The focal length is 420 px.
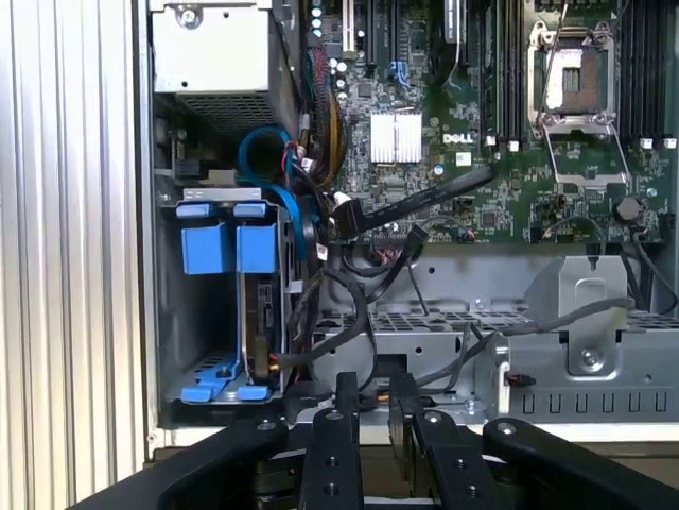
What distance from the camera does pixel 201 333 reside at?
1.008 feet

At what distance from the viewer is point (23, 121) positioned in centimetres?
38.6

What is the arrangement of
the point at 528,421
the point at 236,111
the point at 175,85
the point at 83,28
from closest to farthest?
the point at 175,85 < the point at 236,111 < the point at 528,421 < the point at 83,28

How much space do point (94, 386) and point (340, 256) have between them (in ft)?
0.86

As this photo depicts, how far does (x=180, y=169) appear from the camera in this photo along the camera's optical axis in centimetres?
24.8

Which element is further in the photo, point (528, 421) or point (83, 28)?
point (83, 28)

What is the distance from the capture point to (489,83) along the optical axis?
0.35 m

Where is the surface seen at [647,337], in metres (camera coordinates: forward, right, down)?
(0.292, 0.217, 0.055)

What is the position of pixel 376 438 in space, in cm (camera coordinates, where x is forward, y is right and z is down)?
(22.6, 1.9, 9.6)

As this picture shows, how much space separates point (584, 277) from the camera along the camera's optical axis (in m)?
0.29

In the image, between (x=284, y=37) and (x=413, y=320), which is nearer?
(x=284, y=37)

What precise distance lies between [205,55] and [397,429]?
20.6 centimetres

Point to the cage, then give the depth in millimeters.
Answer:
(170, 308), 255 millimeters

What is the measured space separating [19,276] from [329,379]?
0.32m

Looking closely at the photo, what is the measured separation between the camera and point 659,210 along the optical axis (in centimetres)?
36.6

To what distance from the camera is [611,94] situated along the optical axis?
1.187 feet

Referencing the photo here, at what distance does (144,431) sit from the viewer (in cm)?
22.7
